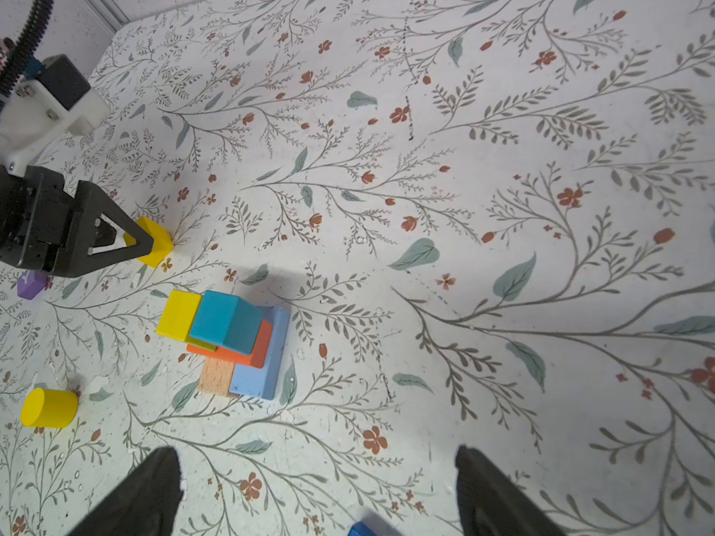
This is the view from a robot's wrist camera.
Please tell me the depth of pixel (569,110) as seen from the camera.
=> About 251 mm from the camera.
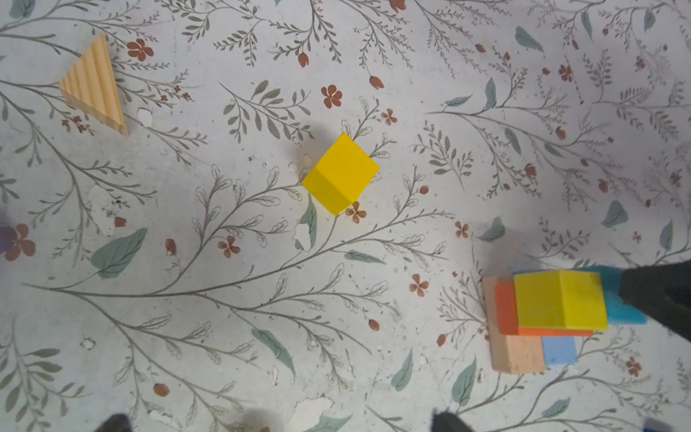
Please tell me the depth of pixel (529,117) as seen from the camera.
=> About 329 mm from the camera.
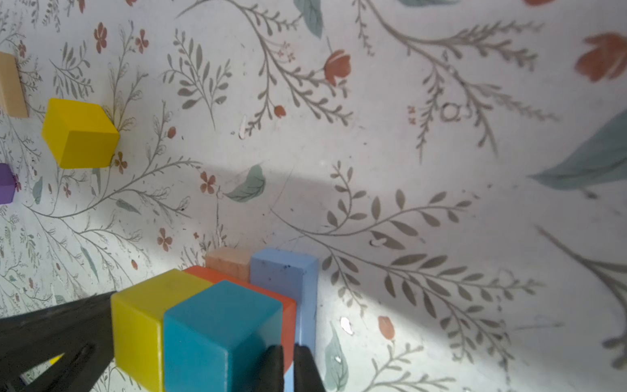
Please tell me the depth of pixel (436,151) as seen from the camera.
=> About 102 mm from the camera.
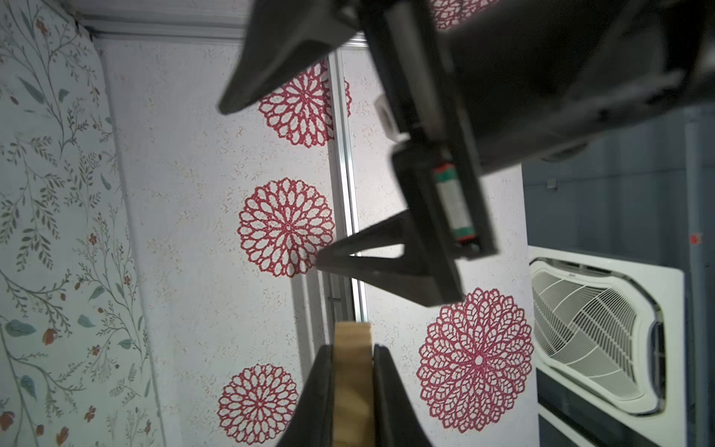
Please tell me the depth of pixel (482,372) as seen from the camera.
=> About 699 mm from the camera.
